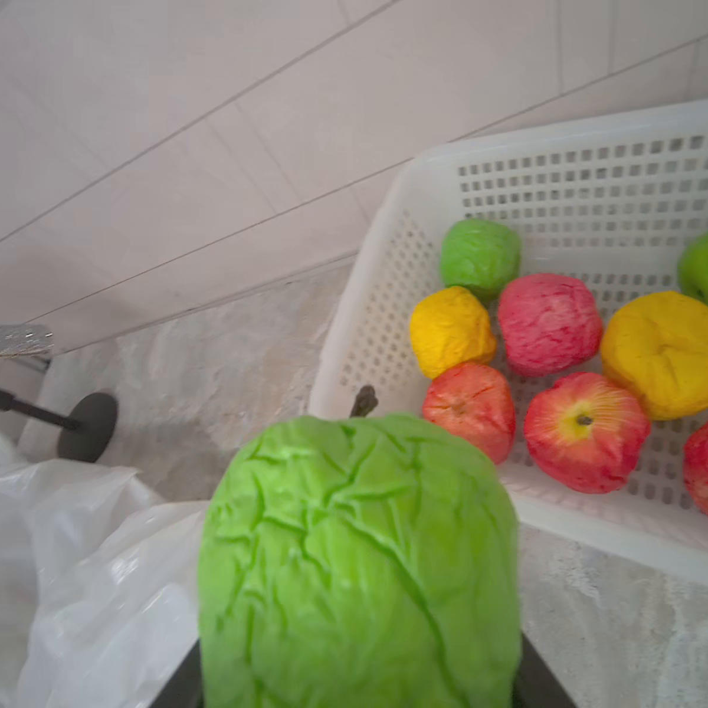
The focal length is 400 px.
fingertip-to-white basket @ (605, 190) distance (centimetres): 34.0
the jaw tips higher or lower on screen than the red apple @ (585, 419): lower
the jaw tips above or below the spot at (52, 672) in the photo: above
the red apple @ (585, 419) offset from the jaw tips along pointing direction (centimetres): 14.5
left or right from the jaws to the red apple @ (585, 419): right
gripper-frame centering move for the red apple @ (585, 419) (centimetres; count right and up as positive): (13.6, -5.0)
